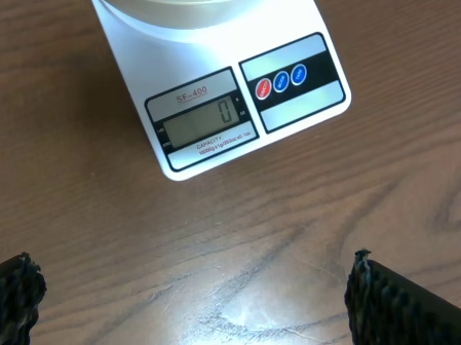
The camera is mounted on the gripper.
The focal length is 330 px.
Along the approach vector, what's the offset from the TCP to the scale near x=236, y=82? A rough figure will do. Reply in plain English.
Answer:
In the gripper's forward direction, the gap from the tips to the scale near x=236, y=82 measures 7 inches.
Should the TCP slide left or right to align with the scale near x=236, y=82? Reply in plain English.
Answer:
With respect to the fingers, the scale near x=236, y=82 is located on the right.
